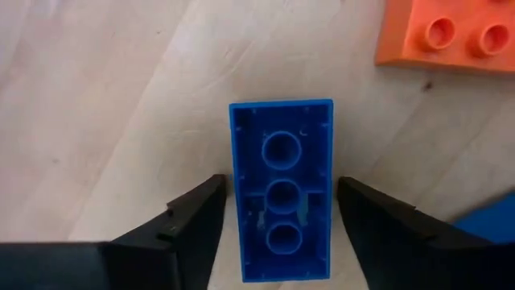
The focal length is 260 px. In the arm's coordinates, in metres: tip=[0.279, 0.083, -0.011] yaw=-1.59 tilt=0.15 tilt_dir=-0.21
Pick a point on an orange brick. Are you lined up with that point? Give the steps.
Orange brick: pixel (459, 32)
Spot straight below the gripper: (283, 192)
Error right in the image ≈ 0.048 m
Error up in the image ≈ 0.058 m
Image right, in the arm's axes = (cos(yaw), sin(yaw)) = (cos(-1.59), sin(-1.59)) = (-0.019, -1.000)
Image up, in the arm's axes = (-sin(yaw), cos(yaw)) = (1.000, -0.019)
Move = error right * image right + error up * image up = 0.048 * (-0.019, -1.000) + 0.058 * (1.000, -0.019) = (0.057, -0.049) m
Target = tip + move = (0.279, 0.083) + (0.057, -0.049) = (0.336, 0.034) m
Length of the move = sqrt(0.057^2 + (-0.049)^2) = 0.075 m
Lined up (within 0.02 m)? 0.075 >= 0.02, so no
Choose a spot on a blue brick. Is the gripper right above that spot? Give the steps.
Blue brick: pixel (281, 189)
Spot straight below the gripper: (283, 192)
Error right in the image ≈ -0.002 m
Error up in the image ≈ 0.006 m
Image right, in the arm's axes = (cos(yaw), sin(yaw)) = (cos(-1.59), sin(-1.59)) = (-0.019, -1.000)
Image up, in the arm's axes = (-sin(yaw), cos(yaw)) = (1.000, -0.019)
Move = error right * image right + error up * image up = -0.002 * (-0.019, -1.000) + 0.006 * (1.000, -0.019) = (0.006, 0.002) m
Target = tip + move = (0.279, 0.083) + (0.006, 0.002) = (0.285, 0.085) m
Length of the move = sqrt(0.006^2 + 0.002^2) = 0.006 m
Lined up (within 0.02 m)? 0.006 < 0.02, so yes
